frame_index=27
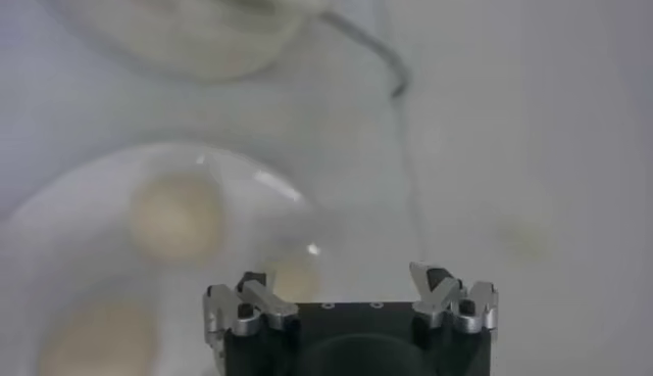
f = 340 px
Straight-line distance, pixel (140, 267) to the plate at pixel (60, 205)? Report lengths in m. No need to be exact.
0.08

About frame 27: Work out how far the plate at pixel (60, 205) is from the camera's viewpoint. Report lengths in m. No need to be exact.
0.27

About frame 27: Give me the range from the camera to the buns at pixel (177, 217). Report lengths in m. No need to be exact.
0.32

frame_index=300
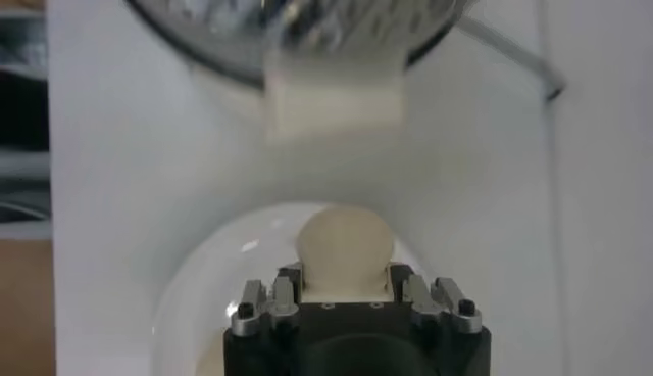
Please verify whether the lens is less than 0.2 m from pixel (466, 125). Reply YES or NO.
NO

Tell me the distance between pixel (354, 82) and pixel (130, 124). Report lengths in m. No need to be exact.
0.29

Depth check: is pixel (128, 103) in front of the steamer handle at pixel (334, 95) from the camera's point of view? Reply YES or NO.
NO

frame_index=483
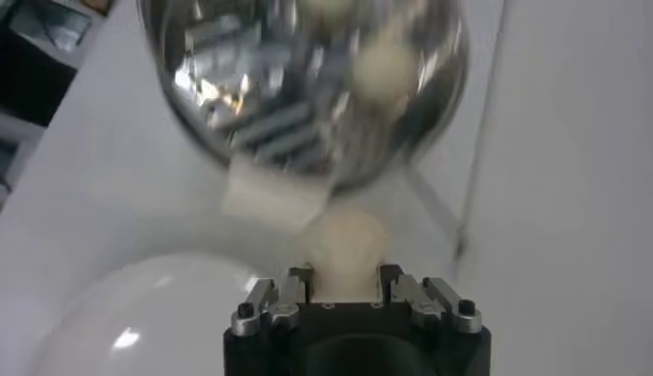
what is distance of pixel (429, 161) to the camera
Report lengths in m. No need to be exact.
0.55

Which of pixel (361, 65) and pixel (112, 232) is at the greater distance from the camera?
pixel (112, 232)

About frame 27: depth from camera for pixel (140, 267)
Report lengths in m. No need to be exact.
0.30

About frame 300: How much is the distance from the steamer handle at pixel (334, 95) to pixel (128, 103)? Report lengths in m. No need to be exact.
0.29

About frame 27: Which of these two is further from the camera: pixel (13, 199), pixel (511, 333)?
pixel (511, 333)

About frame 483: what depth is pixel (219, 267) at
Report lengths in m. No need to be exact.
0.42

